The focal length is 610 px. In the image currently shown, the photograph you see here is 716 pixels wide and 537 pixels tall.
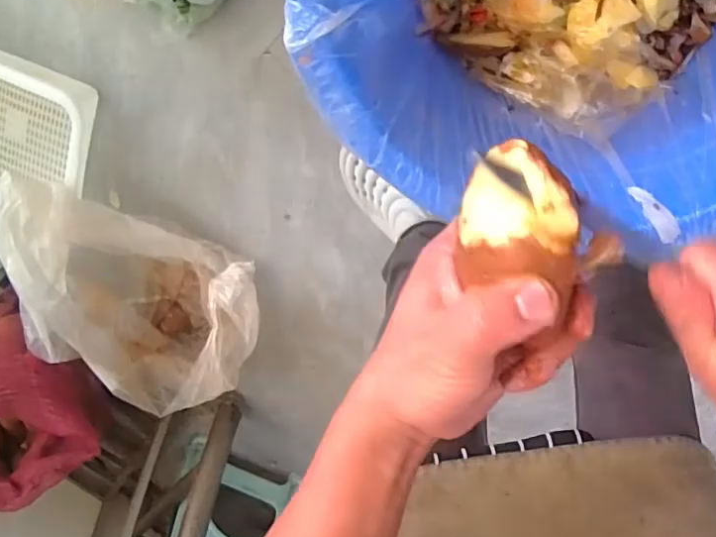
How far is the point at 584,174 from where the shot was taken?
19.29 inches

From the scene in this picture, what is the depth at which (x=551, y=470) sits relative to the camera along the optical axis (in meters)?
0.455

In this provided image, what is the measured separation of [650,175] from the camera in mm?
459

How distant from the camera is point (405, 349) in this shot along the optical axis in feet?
0.869

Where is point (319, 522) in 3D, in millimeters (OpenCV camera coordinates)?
(-24, 117, 276)

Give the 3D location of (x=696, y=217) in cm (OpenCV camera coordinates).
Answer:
(24.5, -4.4, 40.1)

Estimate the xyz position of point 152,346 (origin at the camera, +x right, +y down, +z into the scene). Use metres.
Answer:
(-0.373, 0.119, 1.037)

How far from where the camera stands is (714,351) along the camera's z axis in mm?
240

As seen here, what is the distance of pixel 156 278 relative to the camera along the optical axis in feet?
3.435

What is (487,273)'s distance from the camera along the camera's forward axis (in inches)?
9.47

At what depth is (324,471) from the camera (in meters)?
0.282

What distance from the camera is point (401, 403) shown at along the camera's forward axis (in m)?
0.265
